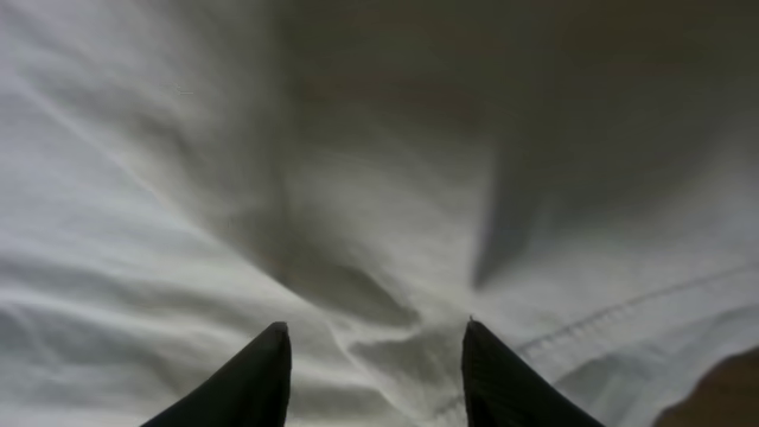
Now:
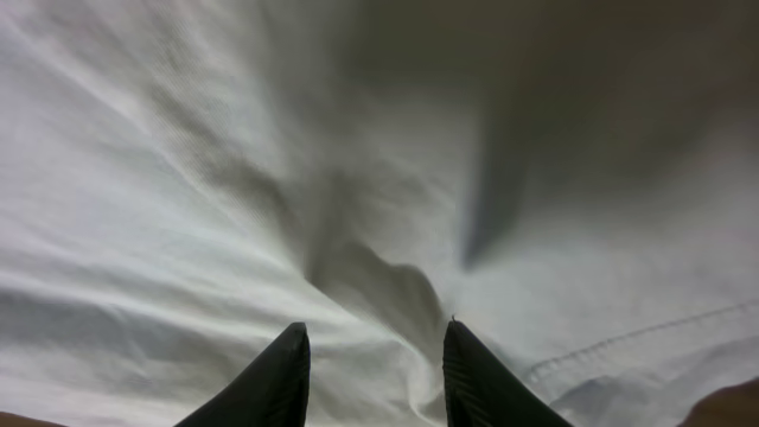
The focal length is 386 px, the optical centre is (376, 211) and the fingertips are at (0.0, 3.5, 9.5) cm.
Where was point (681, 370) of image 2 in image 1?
[684, 340]
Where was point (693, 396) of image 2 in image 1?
[696, 368]
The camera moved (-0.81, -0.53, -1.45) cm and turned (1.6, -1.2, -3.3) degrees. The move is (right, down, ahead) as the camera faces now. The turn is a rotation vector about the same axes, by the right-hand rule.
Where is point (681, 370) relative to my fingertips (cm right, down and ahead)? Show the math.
Match in image 1: (684, 340)
Lens distortion: small
Corrected for the turn = (684, 340) rotated by (-1.6, 1.2, 3.3) degrees = (692, 373)
Disparity in x = 692 - 681 = 11 px
Pixels from centre = 692 - 376 = 316 px
Depth = (focal length * move right - pixels from centre * move ahead) / disparity = (386 * (-0.81) - 316 * (-1.45)) / 11 = (-312.66 - (-458.2)) / 11 = 145.54 / 11 = 13.2 cm
Right of the camera: about 10.6 cm
Down from the camera: about 5.5 cm
Offset = (right, down, depth) - fingertips = (10.6, 5.5, 13.2) - (0.0, 3.5, 9.5) = (10.6, 2.0, 3.7) cm
Would the fingertips close on that exact spot? no
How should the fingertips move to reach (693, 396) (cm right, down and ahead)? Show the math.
Match in image 1: (696, 368)
Lens distortion: small
Corrected for the turn = (696, 368) rotated by (-1.6, 1.2, 3.3) degrees = (704, 403)
Disparity in x = 704 - 693 = 11 px
Pixels from centre = 704 - 376 = 328 px
Depth = (focal length * move right - pixels from centre * move ahead) / disparity = (386 * (-0.81) - 328 * (-1.45)) / 11 = (-312.66 - (-475.6)) / 11 = 162.94 / 11 = 14.8 cm
Right of the camera: about 12.3 cm
Down from the camera: about 7.2 cm
Offset = (right, down, depth) - fingertips = (12.3, 7.2, 14.8) - (0.0, 3.5, 9.5) = (12.3, 3.7, 5.3) cm
Would the fingertips close on that exact spot? no
